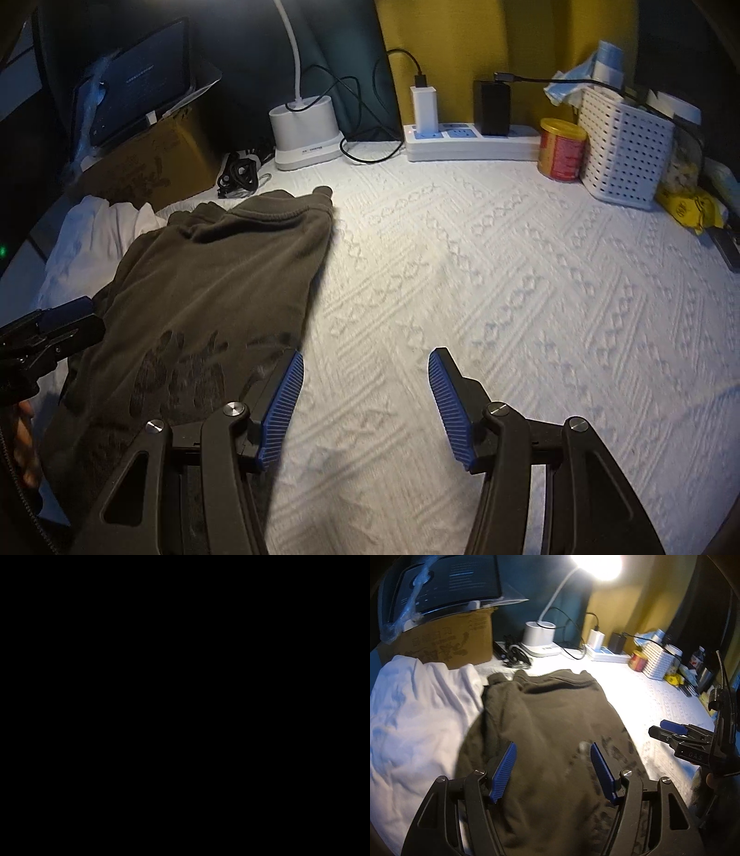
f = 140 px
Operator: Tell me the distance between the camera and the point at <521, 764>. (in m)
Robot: 0.134 m
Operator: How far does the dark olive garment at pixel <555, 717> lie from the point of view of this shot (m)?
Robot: 0.206 m
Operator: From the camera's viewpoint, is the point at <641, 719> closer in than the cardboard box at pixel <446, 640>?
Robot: nope
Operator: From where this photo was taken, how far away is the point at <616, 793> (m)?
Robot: 0.062 m
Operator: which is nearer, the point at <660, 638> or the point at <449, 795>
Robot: the point at <449, 795>
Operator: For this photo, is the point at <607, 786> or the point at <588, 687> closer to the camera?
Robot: the point at <607, 786>
